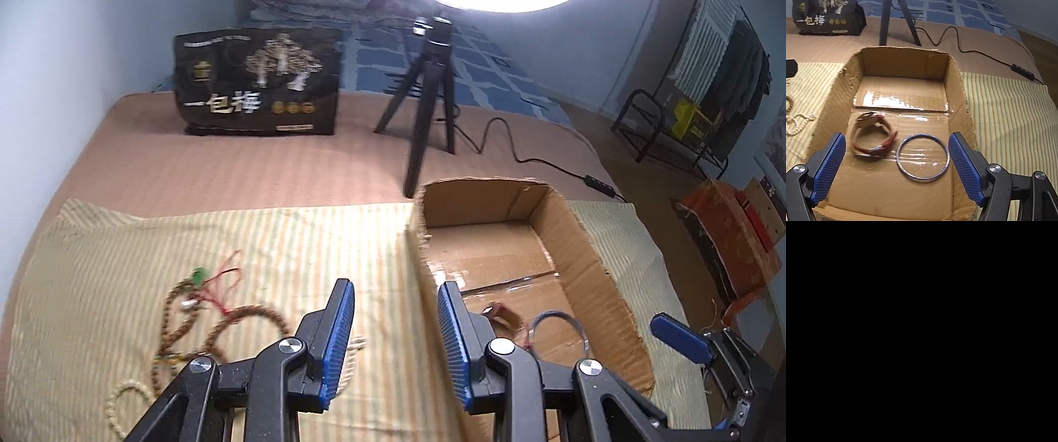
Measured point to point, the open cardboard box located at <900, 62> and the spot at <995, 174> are 9.9in apart.
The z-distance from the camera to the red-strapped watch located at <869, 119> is 8.8in.
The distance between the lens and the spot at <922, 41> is 16.2in.
